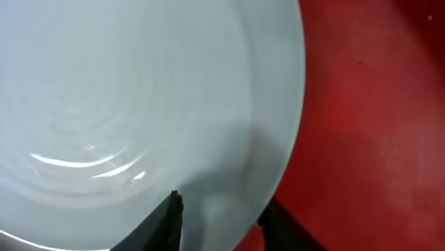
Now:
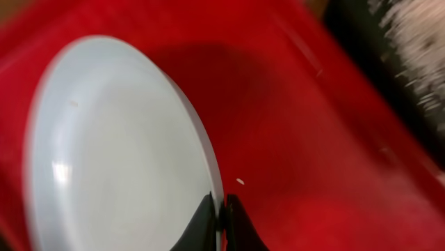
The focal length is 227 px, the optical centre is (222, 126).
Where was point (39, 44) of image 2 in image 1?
out of view
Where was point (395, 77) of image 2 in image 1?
out of view
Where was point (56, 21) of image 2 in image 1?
out of view
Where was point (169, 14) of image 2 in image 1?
out of view
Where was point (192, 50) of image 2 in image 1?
out of view
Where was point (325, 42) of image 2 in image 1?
out of view
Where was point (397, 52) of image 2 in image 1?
out of view
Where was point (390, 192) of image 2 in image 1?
out of view
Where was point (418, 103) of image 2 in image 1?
out of view
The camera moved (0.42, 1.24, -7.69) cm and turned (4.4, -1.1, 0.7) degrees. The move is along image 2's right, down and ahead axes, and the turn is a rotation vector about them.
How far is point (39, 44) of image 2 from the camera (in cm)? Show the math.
In image 1: out of view, so can't triangulate
Estimated depth ≈ 17.9 cm
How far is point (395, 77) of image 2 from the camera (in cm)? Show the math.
In image 1: out of view, so can't triangulate
Estimated depth ≈ 16.6 cm
